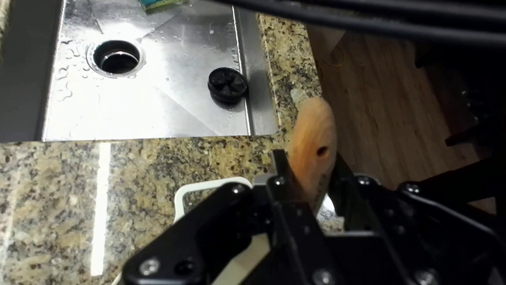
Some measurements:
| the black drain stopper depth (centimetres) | 62 |
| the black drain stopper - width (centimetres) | 9 |
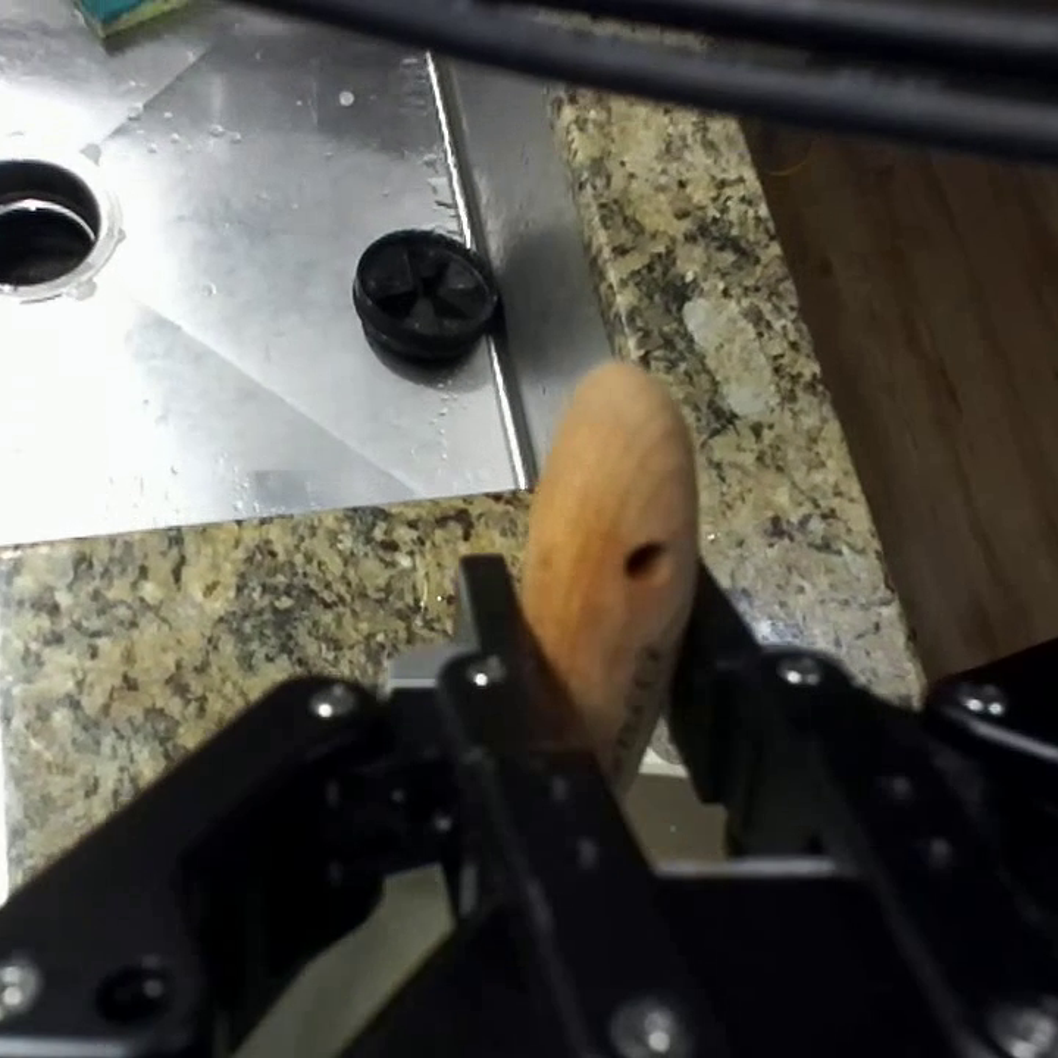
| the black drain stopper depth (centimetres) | 63 |
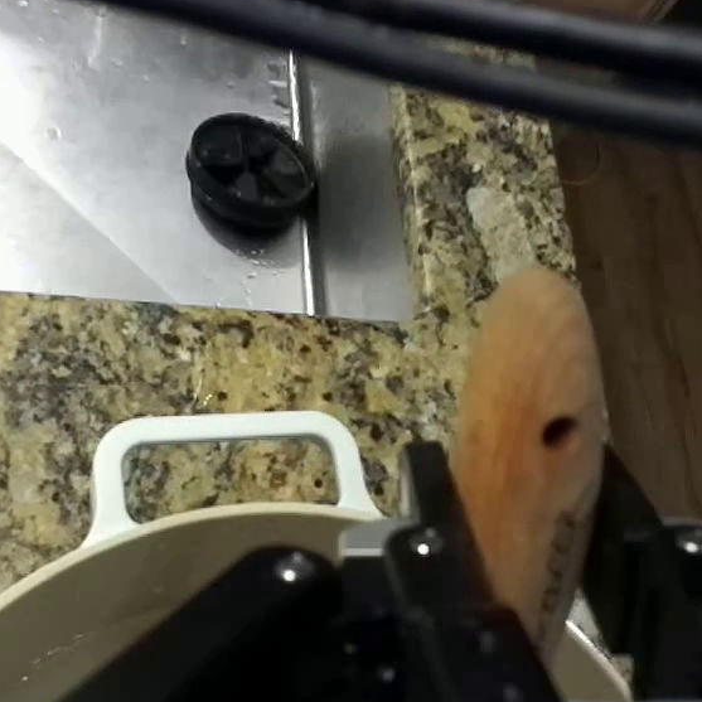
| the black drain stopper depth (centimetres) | 60 |
